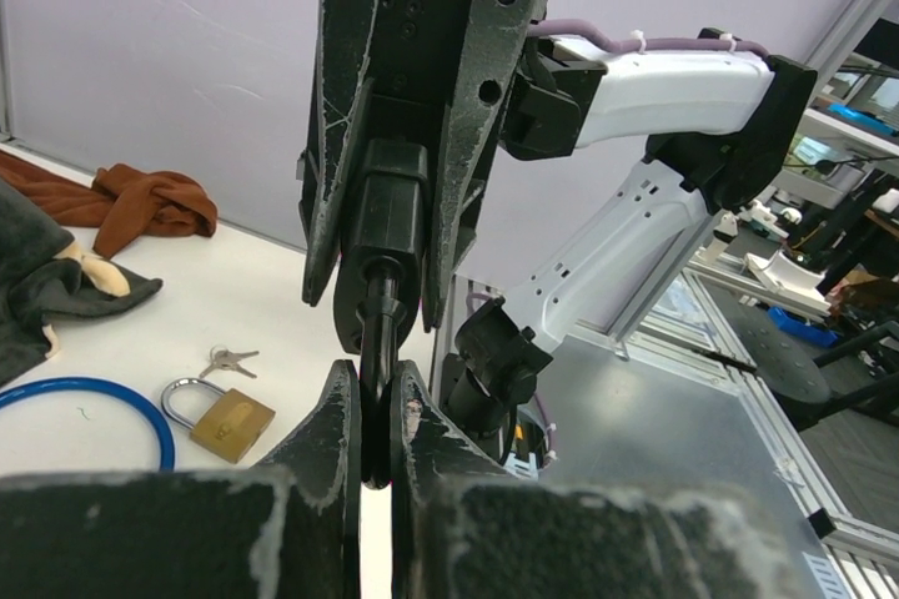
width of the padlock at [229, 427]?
5.6 cm

